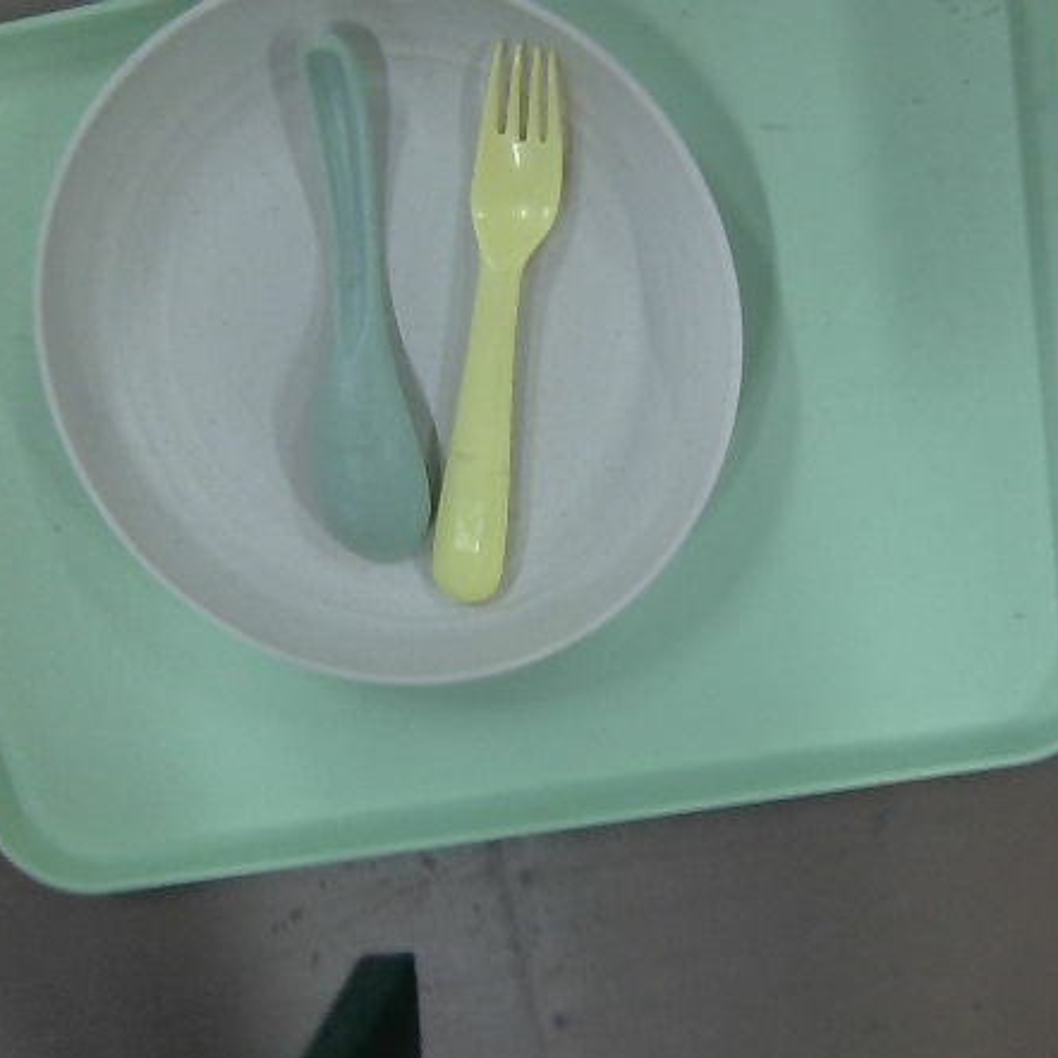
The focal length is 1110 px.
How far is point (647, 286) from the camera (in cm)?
32.0
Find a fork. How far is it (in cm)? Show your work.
Position in the image: (515, 173)
Edge pixels: (455, 598), (537, 48)
Size in pixels = √((537 - 455)² + (598 - 48)²) = 556 px
True size ≈ 15.7 cm
Distance from the camera = focal length × true size / size in pixels = 1110 × 15.7 / 556 = 31.3 cm
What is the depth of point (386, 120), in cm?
31.1
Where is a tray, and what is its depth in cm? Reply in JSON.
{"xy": [884, 609], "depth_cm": 34.9}
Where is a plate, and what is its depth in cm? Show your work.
Position in the image: (180, 250)
Edge pixels: (37, 342), (740, 342)
Size in pixels = 740 - 37 = 703 px
True size ≈ 19.4 cm
Distance from the camera = focal length × true size / size in pixels = 1110 × 19.4 / 703 = 30.6 cm
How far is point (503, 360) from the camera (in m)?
0.320
